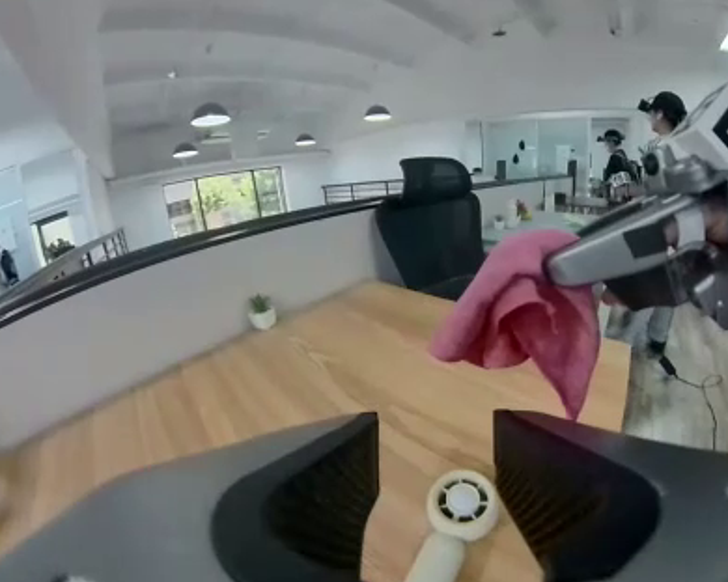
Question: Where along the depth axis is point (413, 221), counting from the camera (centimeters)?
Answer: It's roughly 101 centimeters from the lens.

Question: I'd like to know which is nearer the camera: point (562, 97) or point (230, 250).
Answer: It looks like point (230, 250) is nearer.

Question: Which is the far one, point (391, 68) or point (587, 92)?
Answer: Farther: point (391, 68)

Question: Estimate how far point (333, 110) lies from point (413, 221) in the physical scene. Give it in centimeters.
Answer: Looks like 694 centimeters.

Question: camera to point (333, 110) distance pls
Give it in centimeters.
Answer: The depth is 643 centimeters.

